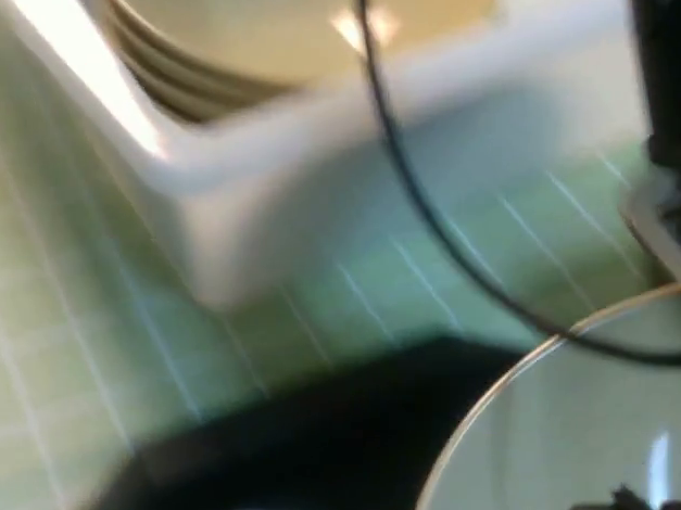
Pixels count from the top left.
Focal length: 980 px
Operator: how far away is the bowl near (x=595, y=453) from the camera in this shot
Use cm. Return JSON.
Robot: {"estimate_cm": 31.4}
Operator: Say the depth of pixel (x=619, y=327). Use cm. Return JSON.
Robot: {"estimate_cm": 31.0}
Operator: the camera and pixel (x=302, y=222) less than 90 cm apart? Return JSON.
Robot: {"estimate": true}
Operator: How far off is the bowl near (x=595, y=453) from pixel (x=354, y=67)? Use cm. Return JSON.
Robot: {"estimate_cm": 34.4}
Operator: Which object lies further away from the lens, pixel (x=9, y=420) or pixel (x=538, y=479)? Return JSON.
Robot: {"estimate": "pixel (x=9, y=420)"}
Operator: Let me know the depth of pixel (x=259, y=138). Use cm. Return JSON.
Robot: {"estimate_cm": 42.8}
